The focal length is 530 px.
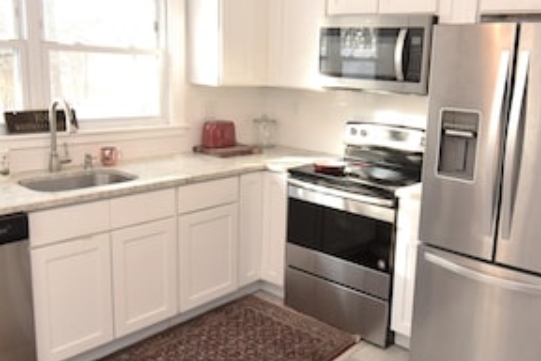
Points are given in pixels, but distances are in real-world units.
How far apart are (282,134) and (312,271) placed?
140 centimetres

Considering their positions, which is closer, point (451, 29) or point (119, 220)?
point (451, 29)

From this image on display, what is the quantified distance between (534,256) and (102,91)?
271 cm

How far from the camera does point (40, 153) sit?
3.19 metres

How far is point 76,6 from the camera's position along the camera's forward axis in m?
3.31

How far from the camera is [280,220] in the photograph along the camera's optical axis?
3.53 metres

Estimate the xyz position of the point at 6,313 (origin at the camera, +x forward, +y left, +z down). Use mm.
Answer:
(2527, 1164, 589)

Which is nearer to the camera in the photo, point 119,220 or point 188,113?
point 119,220

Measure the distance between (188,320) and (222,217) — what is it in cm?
67

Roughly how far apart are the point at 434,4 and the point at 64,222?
2.26 meters

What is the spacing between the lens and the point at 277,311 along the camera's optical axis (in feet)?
11.5

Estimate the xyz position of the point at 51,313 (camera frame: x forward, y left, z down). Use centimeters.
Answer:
(269, 103, 63)

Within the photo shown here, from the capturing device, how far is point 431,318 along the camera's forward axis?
8.57ft

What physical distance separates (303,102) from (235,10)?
2.96 ft

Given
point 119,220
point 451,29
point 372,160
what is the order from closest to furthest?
point 451,29
point 119,220
point 372,160

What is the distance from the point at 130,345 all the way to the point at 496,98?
7.73 feet

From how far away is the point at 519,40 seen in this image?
84.1 inches

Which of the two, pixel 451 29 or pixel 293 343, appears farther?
pixel 293 343

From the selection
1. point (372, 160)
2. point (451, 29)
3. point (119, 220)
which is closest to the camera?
point (451, 29)

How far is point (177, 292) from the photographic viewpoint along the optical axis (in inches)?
128

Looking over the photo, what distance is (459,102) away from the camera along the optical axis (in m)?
2.36

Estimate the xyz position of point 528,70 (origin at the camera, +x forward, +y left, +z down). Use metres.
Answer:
(2.12, -1.08, -0.46)

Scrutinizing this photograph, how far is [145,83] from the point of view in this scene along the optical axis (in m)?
3.74
